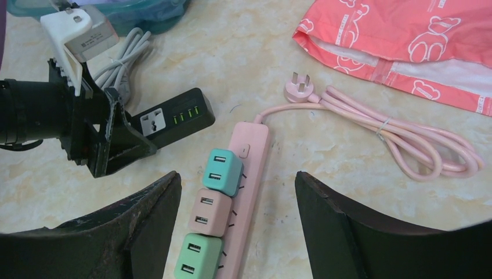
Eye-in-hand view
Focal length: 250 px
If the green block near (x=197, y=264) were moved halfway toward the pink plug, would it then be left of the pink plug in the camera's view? yes
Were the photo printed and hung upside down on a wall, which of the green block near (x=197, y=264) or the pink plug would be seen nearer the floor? the pink plug
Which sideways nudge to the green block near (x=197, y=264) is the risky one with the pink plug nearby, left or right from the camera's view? right
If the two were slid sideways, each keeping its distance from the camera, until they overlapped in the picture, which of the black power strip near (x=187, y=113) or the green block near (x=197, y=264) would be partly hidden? the black power strip
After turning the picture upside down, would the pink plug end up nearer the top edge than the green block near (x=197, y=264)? no
